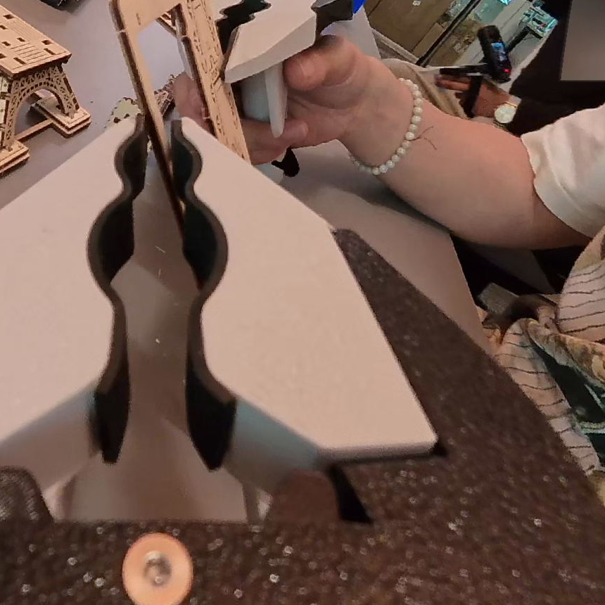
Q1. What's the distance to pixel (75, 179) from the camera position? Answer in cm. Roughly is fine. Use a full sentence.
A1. The picture puts pixel (75, 179) at a depth of 10 centimetres.

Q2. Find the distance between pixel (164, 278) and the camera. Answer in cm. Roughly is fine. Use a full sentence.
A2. The picture puts pixel (164, 278) at a depth of 24 centimetres.

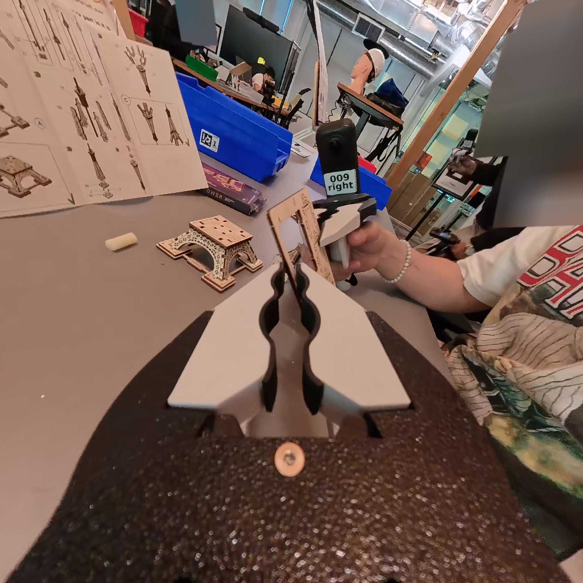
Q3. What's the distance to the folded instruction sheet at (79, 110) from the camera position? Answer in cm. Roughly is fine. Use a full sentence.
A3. The picture puts the folded instruction sheet at (79, 110) at a depth of 23 centimetres.

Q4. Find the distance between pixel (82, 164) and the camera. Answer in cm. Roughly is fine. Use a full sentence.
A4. The picture puts pixel (82, 164) at a depth of 24 centimetres.

